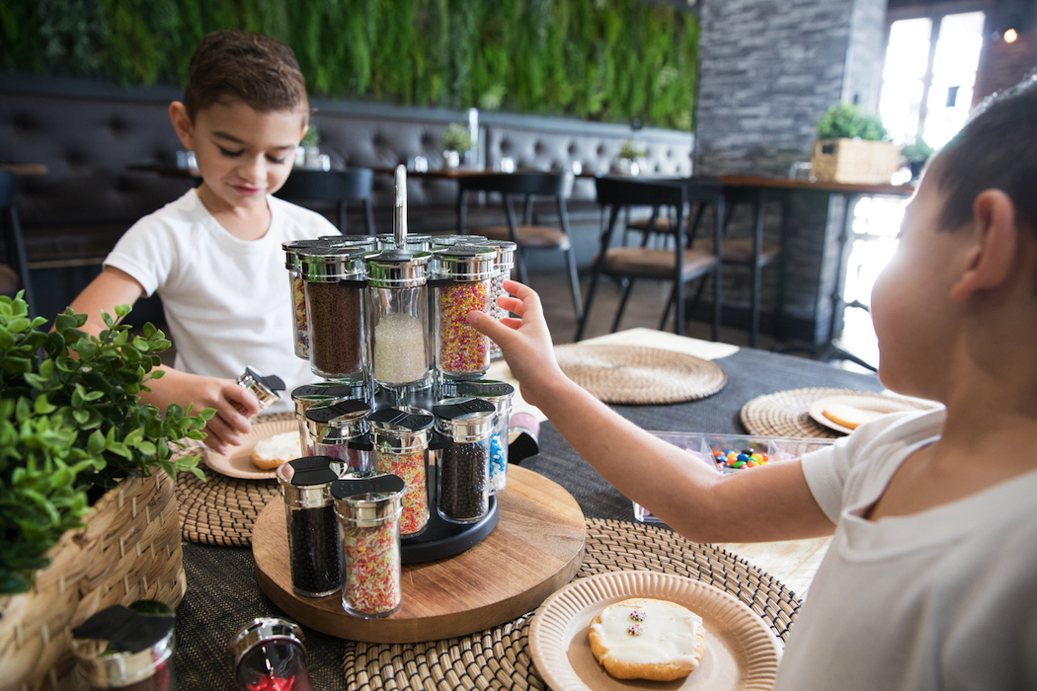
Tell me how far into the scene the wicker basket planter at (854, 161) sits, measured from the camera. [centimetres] 256.5
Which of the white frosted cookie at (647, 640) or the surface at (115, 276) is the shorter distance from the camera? white frosted cookie at (647, 640)
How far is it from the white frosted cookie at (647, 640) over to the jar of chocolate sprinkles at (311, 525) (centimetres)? 25.1
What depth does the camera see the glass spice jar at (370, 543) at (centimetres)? 54.8
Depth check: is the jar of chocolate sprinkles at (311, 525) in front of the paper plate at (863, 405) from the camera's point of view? yes
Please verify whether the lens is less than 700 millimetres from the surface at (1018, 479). yes
